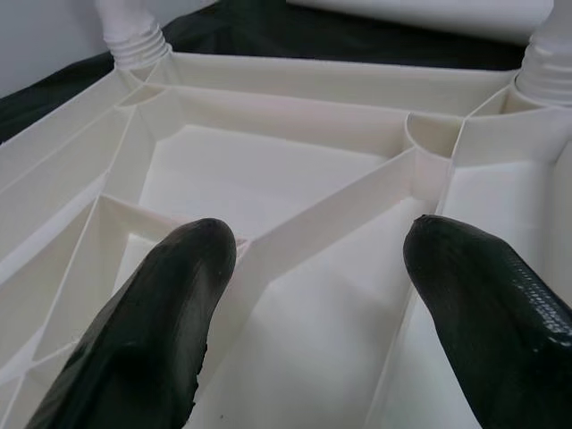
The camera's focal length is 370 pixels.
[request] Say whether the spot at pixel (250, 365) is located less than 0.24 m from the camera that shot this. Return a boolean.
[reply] True
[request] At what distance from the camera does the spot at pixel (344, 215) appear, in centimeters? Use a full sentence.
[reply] The z-distance from the camera to the spot at pixel (344, 215) is 18.0 cm.
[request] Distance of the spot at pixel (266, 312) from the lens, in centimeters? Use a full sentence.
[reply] In this image, the depth of the spot at pixel (266, 312) is roughly 16.4 cm.
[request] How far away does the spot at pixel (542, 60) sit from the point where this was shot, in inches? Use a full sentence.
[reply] The z-distance from the camera to the spot at pixel (542, 60) is 6.8 in.
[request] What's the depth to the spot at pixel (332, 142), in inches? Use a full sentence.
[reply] The z-distance from the camera to the spot at pixel (332, 142) is 8.9 in.
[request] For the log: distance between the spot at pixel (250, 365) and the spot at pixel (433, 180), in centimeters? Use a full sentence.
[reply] In the real scene, the spot at pixel (250, 365) and the spot at pixel (433, 180) are separated by 12.4 cm, point to point.
